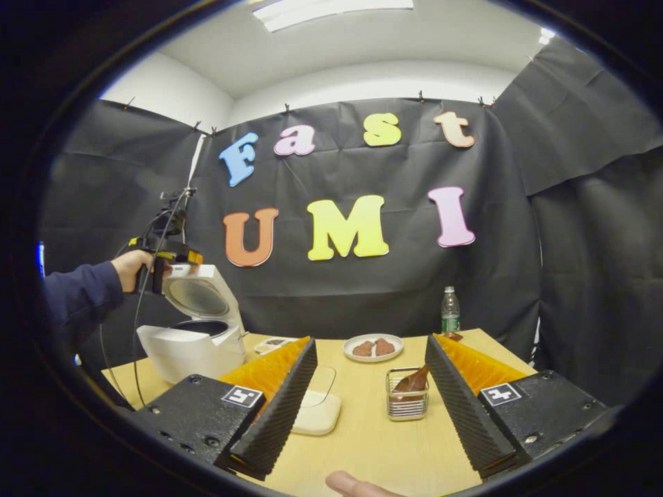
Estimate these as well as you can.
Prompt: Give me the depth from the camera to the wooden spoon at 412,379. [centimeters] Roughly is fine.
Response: 32 centimeters or so.

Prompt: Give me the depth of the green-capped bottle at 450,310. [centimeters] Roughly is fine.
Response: 59 centimeters or so.

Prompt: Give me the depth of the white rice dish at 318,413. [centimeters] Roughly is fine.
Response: 33 centimeters or so.

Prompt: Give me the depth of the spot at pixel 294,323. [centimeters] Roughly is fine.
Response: 97 centimeters or so.

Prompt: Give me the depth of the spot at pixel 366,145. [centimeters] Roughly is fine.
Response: 101 centimeters or so.

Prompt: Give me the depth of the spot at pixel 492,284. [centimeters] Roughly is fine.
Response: 77 centimeters or so.

